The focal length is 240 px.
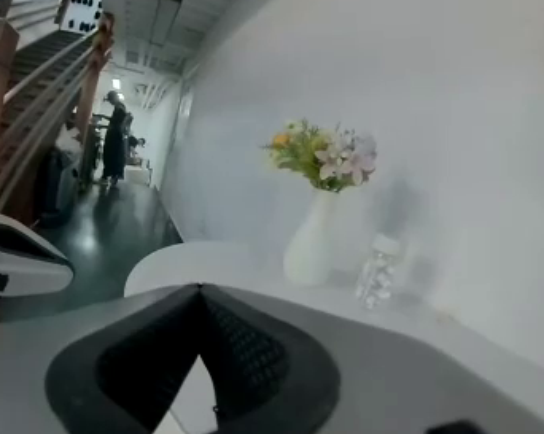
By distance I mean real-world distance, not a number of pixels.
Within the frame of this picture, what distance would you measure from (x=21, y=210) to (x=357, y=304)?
2.01 m

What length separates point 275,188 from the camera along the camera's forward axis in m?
1.14

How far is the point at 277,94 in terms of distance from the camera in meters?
1.18

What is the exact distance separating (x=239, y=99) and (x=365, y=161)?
4.582ft

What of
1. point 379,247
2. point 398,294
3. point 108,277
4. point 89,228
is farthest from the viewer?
point 89,228

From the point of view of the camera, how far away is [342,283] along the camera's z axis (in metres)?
0.58

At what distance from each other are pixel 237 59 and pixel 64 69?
1471mm

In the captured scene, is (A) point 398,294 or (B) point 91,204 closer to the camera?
(A) point 398,294

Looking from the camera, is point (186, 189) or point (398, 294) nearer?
point (398, 294)

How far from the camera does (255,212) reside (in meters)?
1.27

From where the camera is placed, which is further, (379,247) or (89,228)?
(89,228)

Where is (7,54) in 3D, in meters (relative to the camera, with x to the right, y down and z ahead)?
(-0.909, -0.548, 0.384)

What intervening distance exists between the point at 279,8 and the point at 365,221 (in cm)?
134.4

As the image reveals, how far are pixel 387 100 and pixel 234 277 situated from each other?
2.164ft

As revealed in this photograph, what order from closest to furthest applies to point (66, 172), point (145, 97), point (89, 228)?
1. point (66, 172)
2. point (89, 228)
3. point (145, 97)

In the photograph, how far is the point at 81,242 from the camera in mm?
1681

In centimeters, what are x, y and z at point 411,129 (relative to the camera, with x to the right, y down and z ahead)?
(39.3, -22.0, 62.6)

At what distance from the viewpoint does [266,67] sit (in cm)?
127.6

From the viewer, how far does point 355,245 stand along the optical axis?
765mm

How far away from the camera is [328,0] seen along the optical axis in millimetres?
840

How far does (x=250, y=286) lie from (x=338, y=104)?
717 mm

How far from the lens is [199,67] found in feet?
8.48

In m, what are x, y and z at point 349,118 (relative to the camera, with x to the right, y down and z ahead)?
(0.279, -0.327, 0.802)
